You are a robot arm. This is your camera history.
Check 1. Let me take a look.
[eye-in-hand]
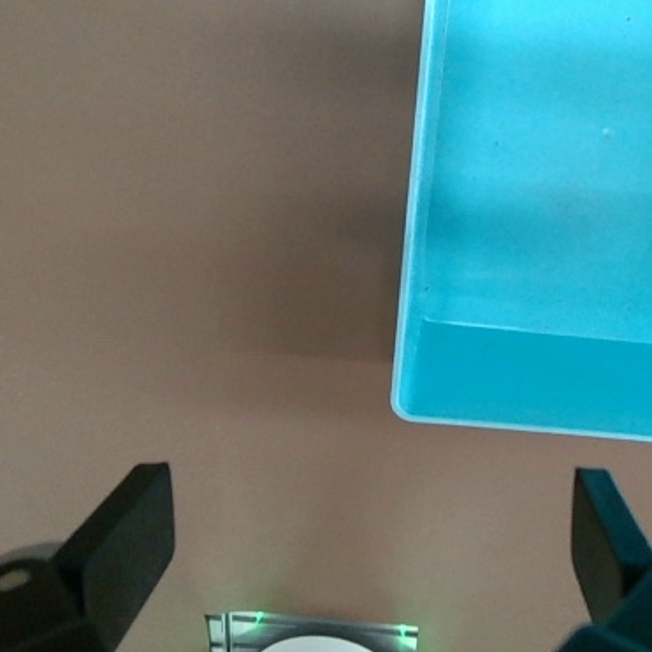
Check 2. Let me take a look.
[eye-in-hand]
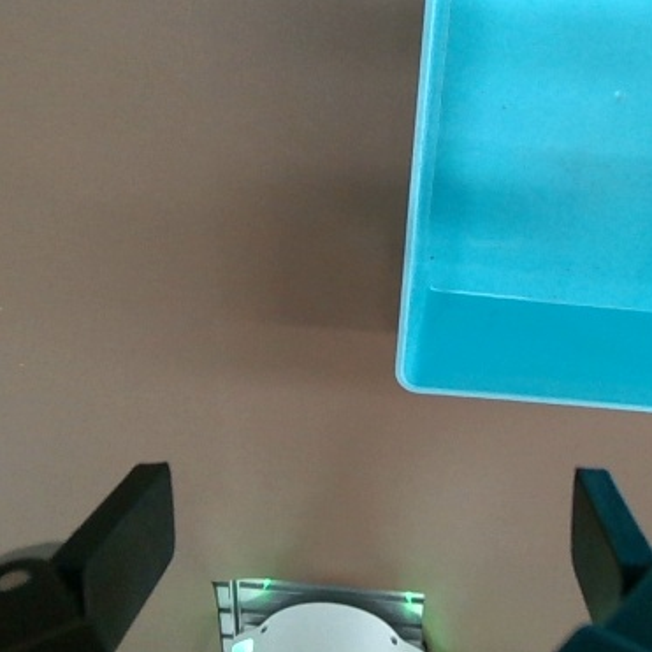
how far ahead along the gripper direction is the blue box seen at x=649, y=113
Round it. 0.27 m.
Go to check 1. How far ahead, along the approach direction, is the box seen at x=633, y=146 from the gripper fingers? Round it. 0.28 m.
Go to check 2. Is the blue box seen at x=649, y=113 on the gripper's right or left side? Right.
